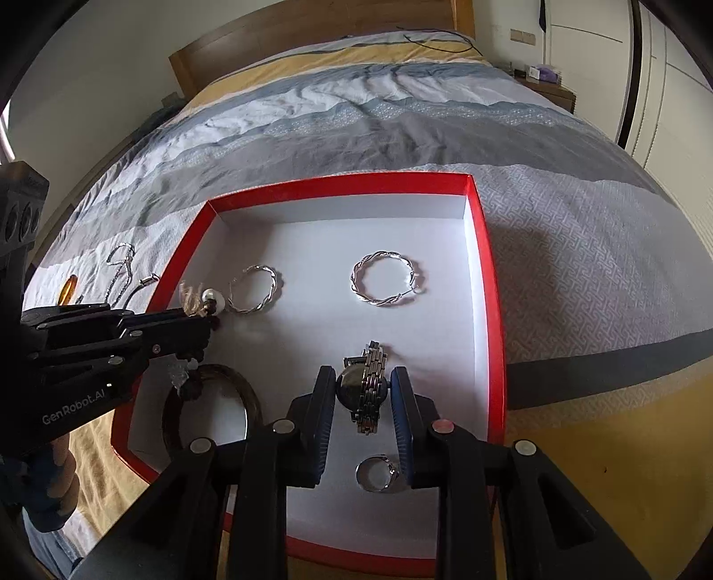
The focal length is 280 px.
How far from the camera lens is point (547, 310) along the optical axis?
0.13 metres

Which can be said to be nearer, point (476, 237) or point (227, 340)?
point (476, 237)

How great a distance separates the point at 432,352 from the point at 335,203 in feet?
0.40

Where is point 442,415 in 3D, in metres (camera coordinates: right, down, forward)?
(0.038, 0.053, 0.120)

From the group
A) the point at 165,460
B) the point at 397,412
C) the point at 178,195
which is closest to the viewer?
the point at 397,412

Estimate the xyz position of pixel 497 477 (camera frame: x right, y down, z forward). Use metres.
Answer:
(0.040, 0.051, 0.062)

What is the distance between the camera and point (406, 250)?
173mm

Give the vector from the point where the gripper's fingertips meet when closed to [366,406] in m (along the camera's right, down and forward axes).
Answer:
(0.001, 0.008, -0.015)

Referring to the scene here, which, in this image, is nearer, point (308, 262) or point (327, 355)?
point (327, 355)

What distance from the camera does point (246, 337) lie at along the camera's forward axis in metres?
0.16

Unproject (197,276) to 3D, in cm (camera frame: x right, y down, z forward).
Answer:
(-12.9, -2.2, 18.7)

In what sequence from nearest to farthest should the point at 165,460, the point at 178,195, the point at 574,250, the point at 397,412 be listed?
the point at 397,412 < the point at 165,460 < the point at 574,250 < the point at 178,195

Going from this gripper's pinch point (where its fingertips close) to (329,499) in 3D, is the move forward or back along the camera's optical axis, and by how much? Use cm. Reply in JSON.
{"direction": "back", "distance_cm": 2.1}

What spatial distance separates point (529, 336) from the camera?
12.7 cm

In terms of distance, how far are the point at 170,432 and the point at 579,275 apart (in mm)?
280

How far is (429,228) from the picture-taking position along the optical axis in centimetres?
17.8

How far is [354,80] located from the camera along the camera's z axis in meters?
0.53

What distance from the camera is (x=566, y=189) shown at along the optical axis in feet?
0.59

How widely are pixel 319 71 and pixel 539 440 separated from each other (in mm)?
1188

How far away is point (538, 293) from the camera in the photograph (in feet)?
0.45

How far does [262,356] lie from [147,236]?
0.911ft

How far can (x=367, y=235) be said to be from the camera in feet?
0.61

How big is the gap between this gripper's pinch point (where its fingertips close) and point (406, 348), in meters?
0.03

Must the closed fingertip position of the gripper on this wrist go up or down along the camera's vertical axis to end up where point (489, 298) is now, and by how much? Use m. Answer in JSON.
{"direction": "up", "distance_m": 0.039}

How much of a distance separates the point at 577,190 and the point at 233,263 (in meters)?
0.31

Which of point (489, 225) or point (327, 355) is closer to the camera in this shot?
point (327, 355)

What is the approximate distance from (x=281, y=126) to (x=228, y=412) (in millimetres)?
440
